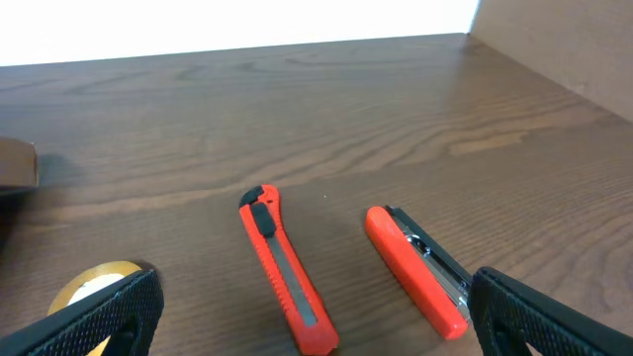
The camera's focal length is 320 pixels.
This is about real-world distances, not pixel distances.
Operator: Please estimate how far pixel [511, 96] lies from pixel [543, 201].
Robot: 8.6 in
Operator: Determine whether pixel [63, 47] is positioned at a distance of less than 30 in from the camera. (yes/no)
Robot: Yes
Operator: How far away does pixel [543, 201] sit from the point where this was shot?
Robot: 11.8 in
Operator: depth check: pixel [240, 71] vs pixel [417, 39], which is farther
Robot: Pixel [417, 39]
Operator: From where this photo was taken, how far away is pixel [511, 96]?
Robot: 18.0 in
